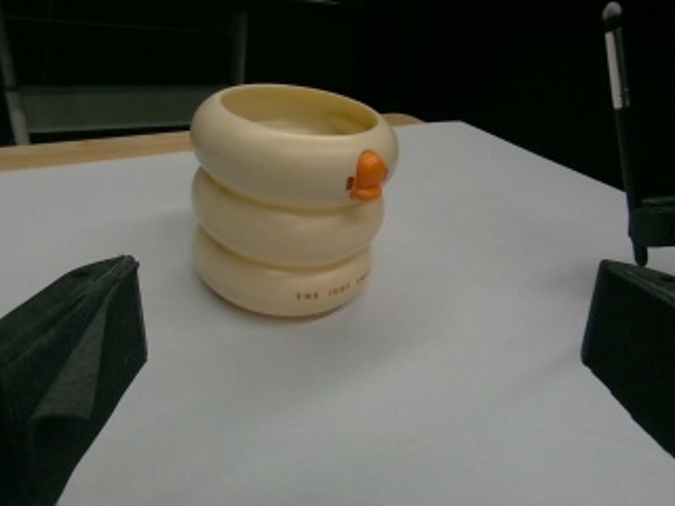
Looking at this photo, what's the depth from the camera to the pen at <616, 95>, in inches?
9.9
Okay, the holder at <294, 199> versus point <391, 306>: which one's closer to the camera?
holder at <294, 199>
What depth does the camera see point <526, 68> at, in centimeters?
124.2
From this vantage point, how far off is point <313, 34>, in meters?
2.009
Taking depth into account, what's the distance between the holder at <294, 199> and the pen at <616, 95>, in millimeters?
188
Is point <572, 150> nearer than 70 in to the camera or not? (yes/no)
Yes
